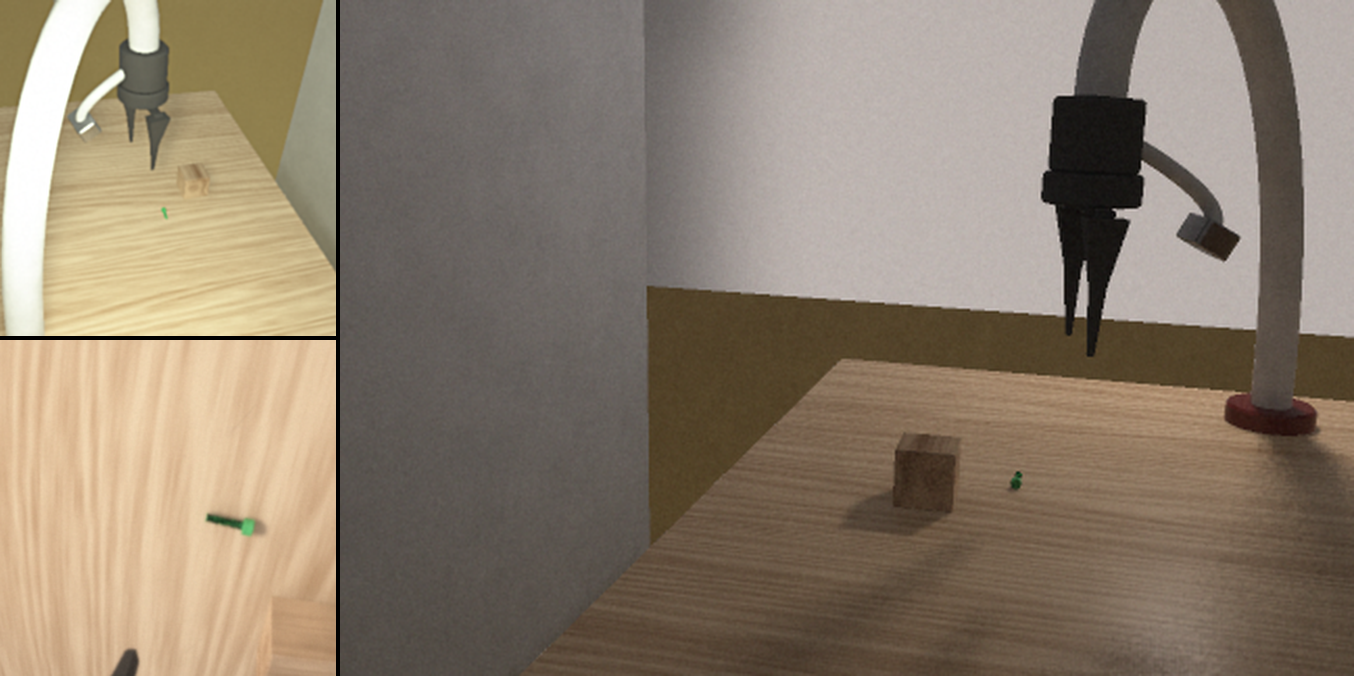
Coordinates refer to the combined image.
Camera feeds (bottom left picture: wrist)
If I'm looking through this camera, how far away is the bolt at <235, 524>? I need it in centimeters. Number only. 23.6
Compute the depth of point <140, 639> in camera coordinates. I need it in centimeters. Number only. 30.4
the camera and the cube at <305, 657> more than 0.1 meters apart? yes
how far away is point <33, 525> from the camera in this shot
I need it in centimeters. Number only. 27.3
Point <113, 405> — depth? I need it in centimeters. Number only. 22.4
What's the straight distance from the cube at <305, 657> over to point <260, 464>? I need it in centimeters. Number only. 10.2
